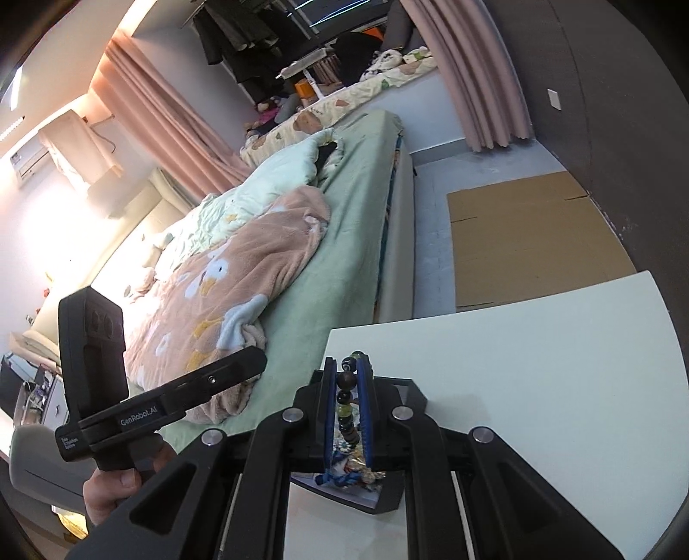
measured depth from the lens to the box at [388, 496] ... 163 millimeters
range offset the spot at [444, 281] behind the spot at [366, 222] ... 310 millimeters
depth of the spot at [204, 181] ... 1862 millimeters
